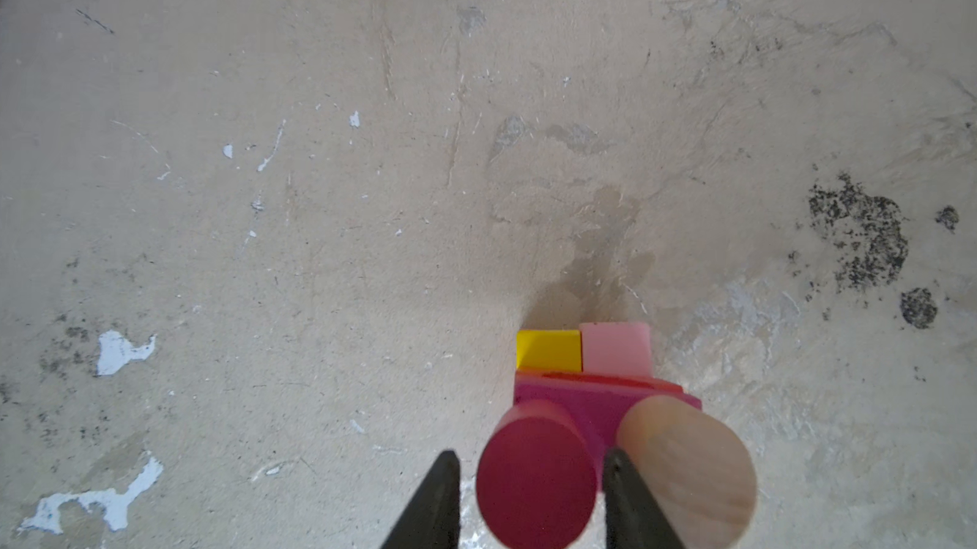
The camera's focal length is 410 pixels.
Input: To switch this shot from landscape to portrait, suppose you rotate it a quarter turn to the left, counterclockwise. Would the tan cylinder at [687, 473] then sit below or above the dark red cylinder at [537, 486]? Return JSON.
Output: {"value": "above"}
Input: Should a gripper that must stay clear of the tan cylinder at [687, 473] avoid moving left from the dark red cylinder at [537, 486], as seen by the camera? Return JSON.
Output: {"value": "no"}
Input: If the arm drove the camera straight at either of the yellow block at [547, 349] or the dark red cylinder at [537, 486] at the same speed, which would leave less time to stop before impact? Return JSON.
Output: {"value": "the dark red cylinder"}
